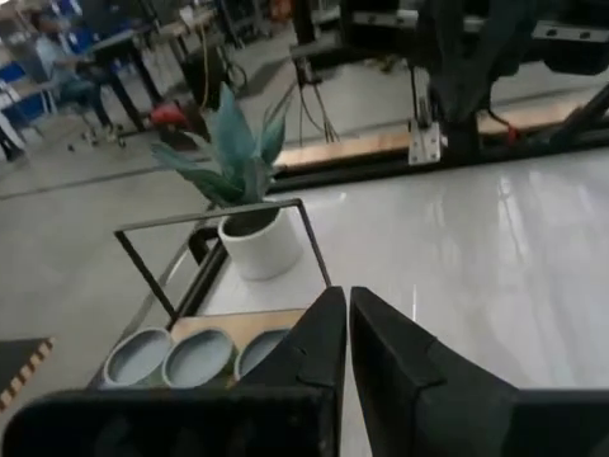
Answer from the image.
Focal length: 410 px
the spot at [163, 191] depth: 328 cm.
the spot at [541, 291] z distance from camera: 42 cm.
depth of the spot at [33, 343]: 208 cm.
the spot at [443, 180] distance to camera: 64 cm.
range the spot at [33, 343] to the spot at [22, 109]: 430 cm.
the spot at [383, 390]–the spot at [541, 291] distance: 42 cm.
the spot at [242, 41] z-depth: 551 cm.
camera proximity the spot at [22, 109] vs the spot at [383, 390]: The spot at [383, 390].
